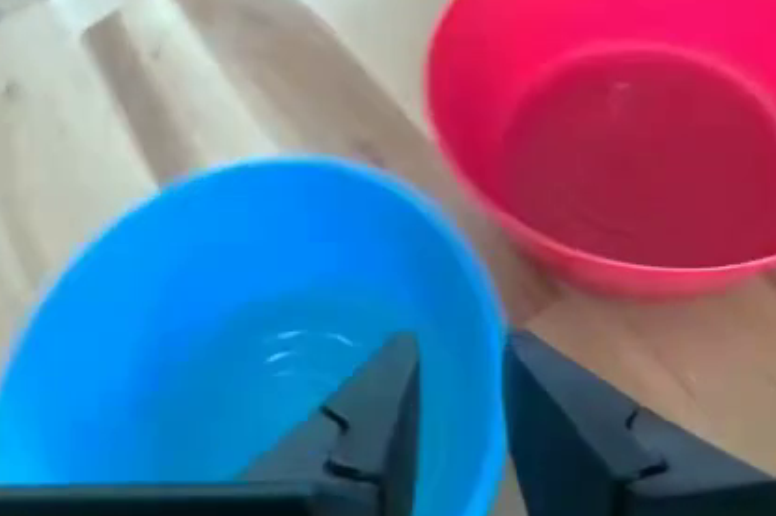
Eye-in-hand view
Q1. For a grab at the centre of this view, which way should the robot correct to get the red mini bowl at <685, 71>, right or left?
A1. Right.

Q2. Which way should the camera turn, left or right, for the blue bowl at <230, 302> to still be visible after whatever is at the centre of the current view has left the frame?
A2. Left.

